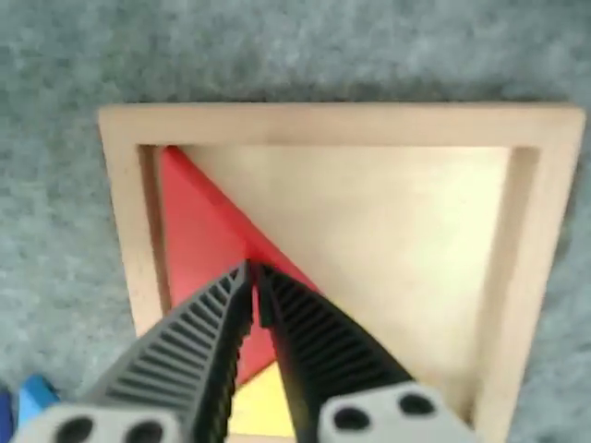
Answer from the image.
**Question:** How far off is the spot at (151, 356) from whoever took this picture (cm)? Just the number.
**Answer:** 8.7

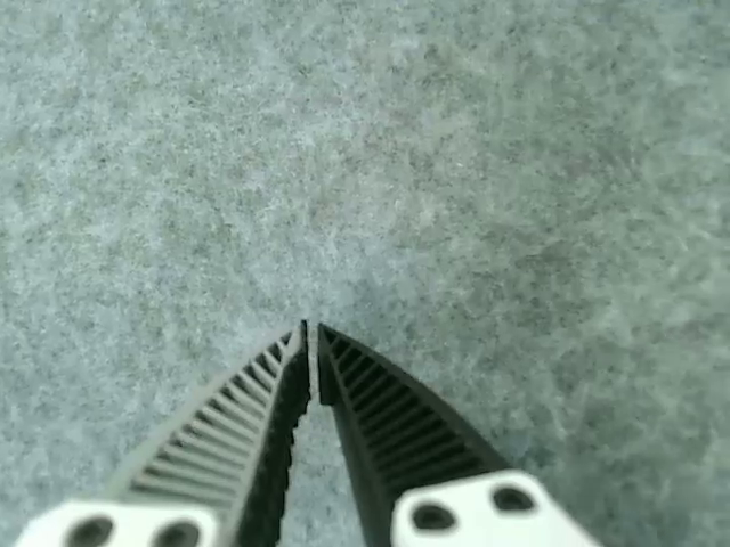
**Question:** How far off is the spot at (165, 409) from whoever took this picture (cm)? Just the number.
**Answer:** 15.3

